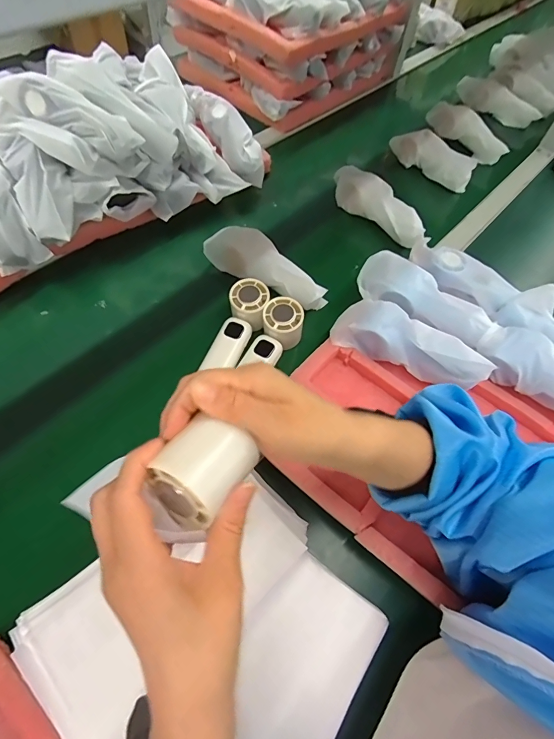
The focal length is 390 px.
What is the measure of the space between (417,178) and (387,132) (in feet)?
1.543

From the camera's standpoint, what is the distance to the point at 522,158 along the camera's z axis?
90.5 centimetres

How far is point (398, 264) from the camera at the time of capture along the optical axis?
534mm

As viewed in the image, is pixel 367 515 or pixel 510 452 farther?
pixel 367 515

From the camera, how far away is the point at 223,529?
0.736ft

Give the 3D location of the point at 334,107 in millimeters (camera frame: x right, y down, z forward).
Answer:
(135, -612, 904)

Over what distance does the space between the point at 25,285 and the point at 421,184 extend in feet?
2.505

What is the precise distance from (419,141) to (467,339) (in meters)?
0.500

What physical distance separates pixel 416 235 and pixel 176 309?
15.47 inches

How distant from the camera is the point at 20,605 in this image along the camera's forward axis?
0.495 meters

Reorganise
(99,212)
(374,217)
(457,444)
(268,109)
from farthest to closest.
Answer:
(268,109), (374,217), (99,212), (457,444)

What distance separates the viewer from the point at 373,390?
0.501 meters

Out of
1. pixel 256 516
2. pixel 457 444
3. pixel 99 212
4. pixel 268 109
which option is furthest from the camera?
pixel 268 109

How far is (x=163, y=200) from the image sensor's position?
0.610 metres

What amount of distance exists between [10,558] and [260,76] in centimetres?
92.4

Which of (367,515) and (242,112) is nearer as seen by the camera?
(367,515)

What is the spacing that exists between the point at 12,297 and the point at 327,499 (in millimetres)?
534

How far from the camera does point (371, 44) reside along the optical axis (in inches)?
33.08

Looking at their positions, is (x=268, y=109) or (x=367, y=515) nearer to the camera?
(x=367, y=515)

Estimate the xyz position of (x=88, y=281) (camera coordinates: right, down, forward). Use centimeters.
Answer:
(-32.0, -14.9, 65.4)

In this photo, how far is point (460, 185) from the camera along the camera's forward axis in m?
0.753

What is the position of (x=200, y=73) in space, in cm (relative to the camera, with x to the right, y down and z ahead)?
(-17.7, -68.1, 89.0)

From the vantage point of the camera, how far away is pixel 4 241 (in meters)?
0.513
